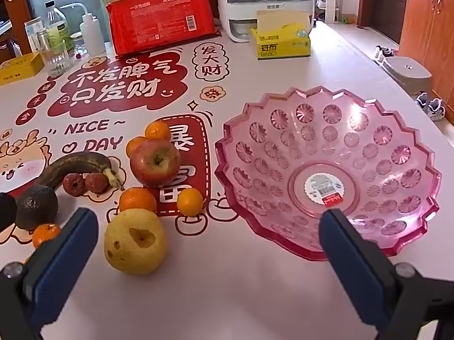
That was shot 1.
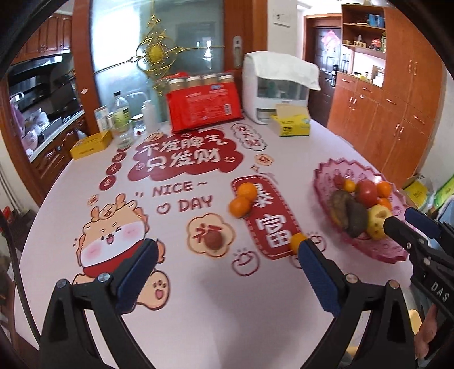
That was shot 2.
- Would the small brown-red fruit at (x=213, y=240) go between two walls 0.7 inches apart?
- no
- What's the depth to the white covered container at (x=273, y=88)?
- 21.7 inches
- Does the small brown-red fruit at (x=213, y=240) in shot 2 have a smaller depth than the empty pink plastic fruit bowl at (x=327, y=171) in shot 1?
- yes
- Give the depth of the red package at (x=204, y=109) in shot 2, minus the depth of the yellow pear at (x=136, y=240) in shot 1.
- 12.4 inches
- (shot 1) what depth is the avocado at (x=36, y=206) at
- 12.0 inches
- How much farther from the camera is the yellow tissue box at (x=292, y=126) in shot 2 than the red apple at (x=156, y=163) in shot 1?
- 7.9 inches
